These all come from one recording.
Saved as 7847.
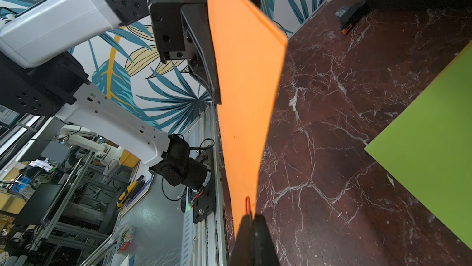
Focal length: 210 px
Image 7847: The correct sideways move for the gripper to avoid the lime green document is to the left.
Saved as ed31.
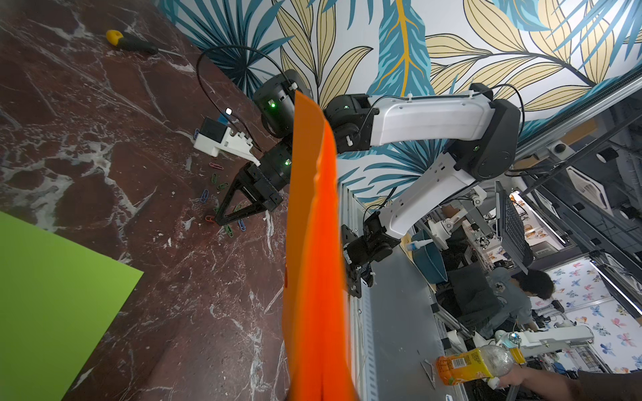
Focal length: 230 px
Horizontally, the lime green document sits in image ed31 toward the left.
